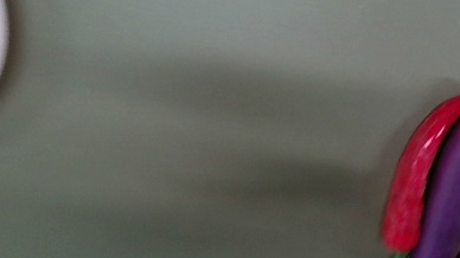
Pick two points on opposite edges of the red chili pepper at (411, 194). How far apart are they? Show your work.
Actual size ≈ 14.1 cm
Edges: (388, 248), (454, 97)
Size in pixels = sqrt((454 - 388)^2 + (248 - 97)^2) = 165 px
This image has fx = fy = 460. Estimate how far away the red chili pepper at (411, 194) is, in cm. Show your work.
Depth = focal length * actual size / size in pixels = 460 * 14.1 / 165 = 39.3 cm
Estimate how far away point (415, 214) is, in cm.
38.7
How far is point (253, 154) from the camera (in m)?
0.377
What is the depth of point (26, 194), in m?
0.362
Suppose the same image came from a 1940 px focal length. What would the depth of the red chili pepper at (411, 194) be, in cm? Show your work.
Depth = focal length * actual size / size in pixels = 1940 * 14.1 / 165 = 165.8 cm
